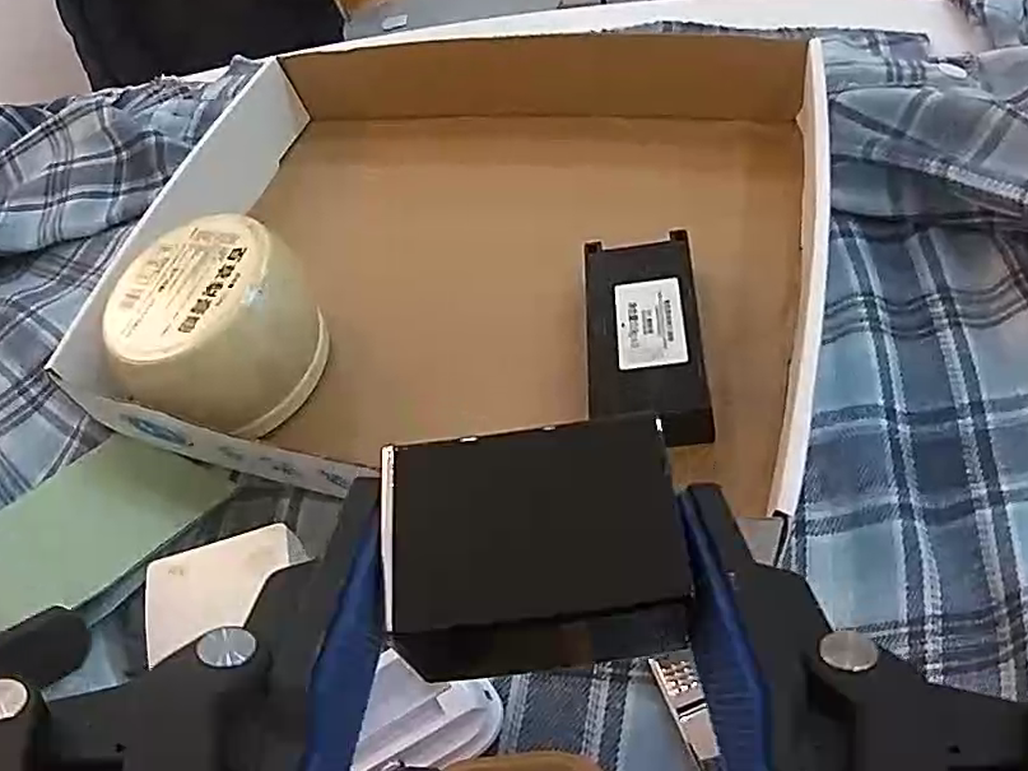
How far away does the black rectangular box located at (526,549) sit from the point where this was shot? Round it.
10cm.

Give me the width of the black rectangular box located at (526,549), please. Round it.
4cm.

